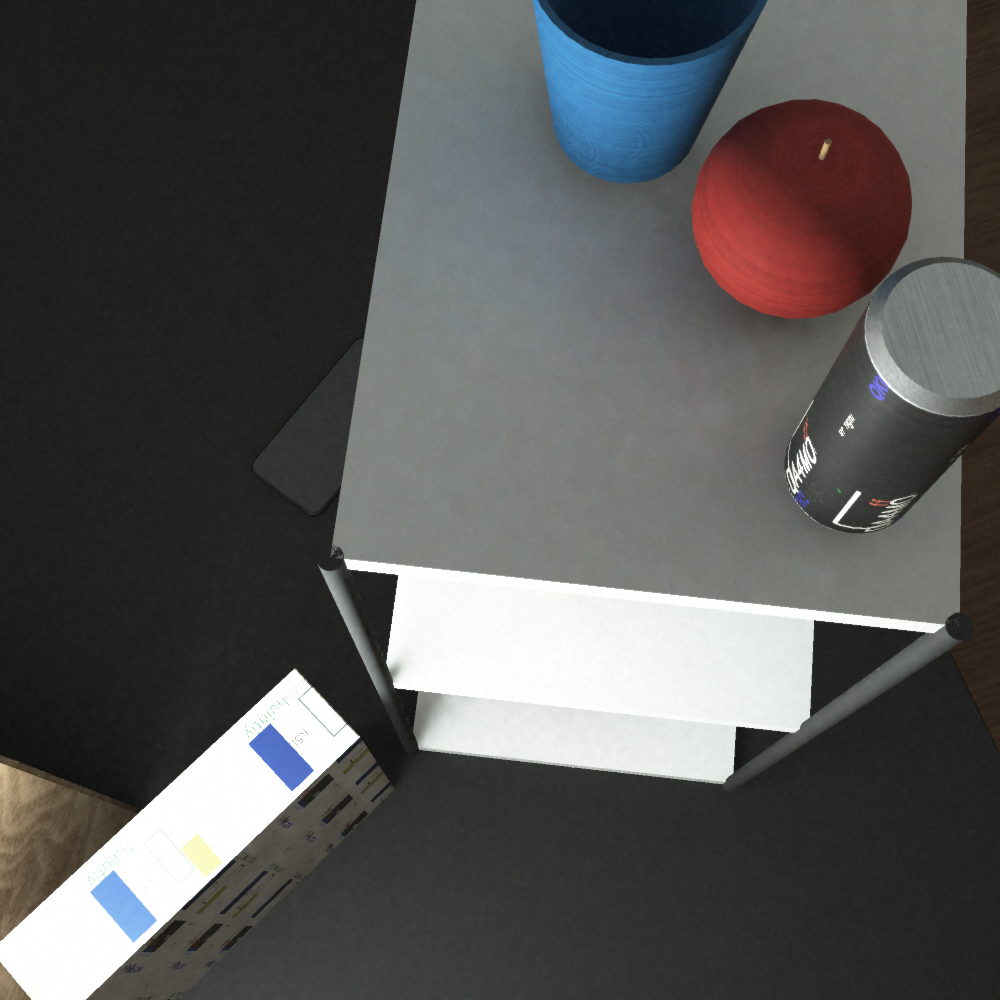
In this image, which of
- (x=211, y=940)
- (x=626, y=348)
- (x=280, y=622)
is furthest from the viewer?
(x=280, y=622)

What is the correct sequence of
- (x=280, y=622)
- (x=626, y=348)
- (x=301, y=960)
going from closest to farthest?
(x=626, y=348) < (x=301, y=960) < (x=280, y=622)

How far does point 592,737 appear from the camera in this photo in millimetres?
1050

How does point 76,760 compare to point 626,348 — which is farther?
point 76,760

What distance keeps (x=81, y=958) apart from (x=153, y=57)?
0.819 meters

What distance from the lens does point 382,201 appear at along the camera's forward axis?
120.5 cm

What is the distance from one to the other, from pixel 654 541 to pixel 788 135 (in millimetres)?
159

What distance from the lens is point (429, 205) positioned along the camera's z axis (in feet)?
1.918

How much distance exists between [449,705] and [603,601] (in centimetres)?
28.5

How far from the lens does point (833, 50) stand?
608 mm

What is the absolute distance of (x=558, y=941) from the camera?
101.9cm

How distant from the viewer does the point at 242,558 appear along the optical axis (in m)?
1.107

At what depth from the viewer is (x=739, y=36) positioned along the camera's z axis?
49.1cm

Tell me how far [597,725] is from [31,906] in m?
0.417

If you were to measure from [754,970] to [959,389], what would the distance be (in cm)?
70.8

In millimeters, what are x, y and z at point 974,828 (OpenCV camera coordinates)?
(356, 246, 1045)

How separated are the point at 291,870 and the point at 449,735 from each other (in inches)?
6.28

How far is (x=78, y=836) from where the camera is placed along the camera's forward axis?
36.12 inches

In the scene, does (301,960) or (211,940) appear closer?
(211,940)

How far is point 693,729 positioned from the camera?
105.2cm

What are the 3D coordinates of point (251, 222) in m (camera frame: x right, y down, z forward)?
(-0.214, -0.239, 1.198)

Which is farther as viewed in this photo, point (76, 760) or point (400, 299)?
point (76, 760)

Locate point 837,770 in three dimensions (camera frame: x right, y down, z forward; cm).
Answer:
(25.6, 20.5, 105.7)
